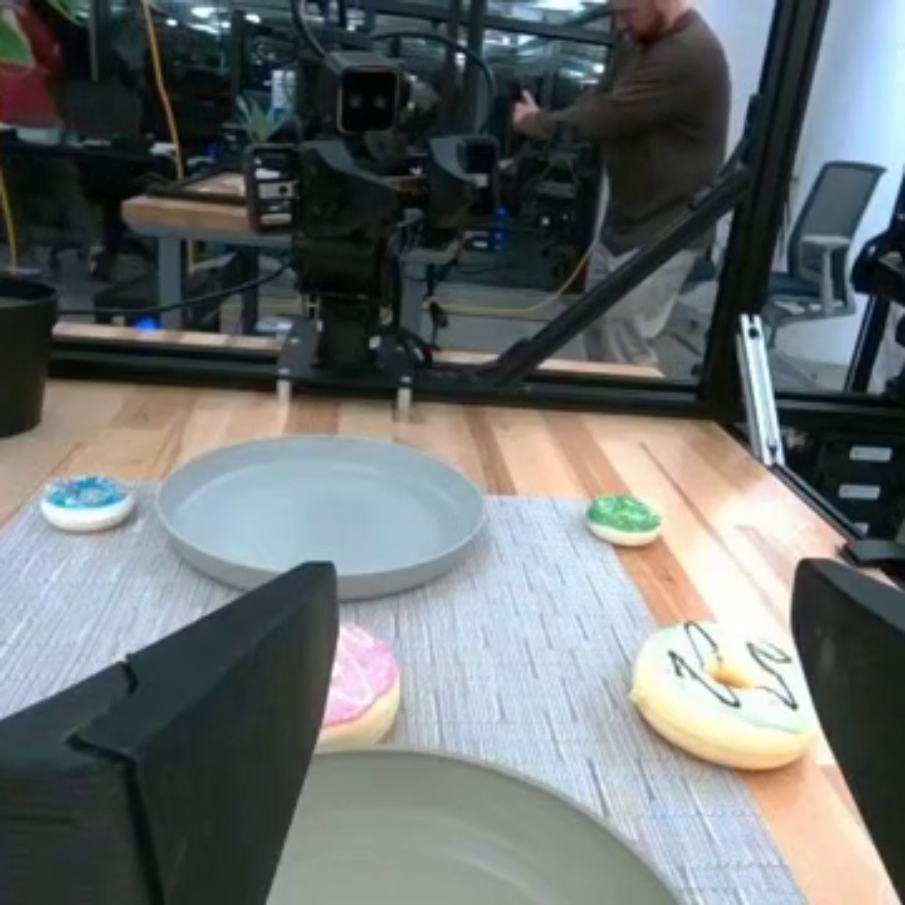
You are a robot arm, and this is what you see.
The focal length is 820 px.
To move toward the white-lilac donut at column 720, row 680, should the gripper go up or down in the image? Down
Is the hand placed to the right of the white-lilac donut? Nope
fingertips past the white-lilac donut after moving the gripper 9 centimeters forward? Nope
